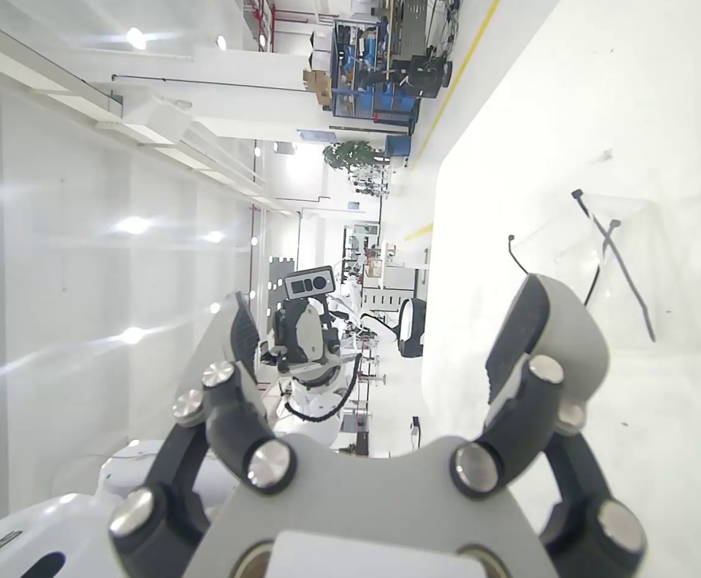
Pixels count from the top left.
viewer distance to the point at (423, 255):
3663 mm
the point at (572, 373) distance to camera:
70 mm
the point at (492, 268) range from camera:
343 mm
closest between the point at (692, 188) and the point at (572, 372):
the point at (572, 372)
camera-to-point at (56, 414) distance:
4167 mm
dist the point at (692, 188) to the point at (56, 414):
6025 mm
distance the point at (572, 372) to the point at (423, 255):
3756 mm
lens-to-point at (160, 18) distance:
4431 mm
